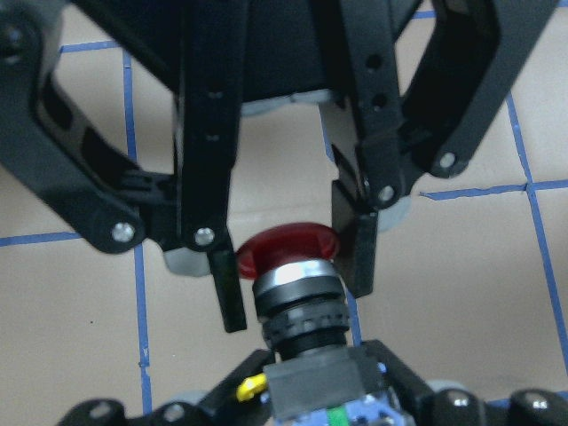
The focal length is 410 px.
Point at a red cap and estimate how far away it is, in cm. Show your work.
Location: (279, 246)
Opposite edges: (281, 225), (290, 262)
Size in pixels = sqrt((290 - 281)^2 + (262 - 225)^2) = 38 px
True size ≈ 1.2 cm
Distance from the camera = focal length * true size / size in pixels = 410 * 1.2 / 38 = 12.9 cm
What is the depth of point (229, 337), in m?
0.465
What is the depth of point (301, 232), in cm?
13.2
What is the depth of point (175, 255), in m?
0.115
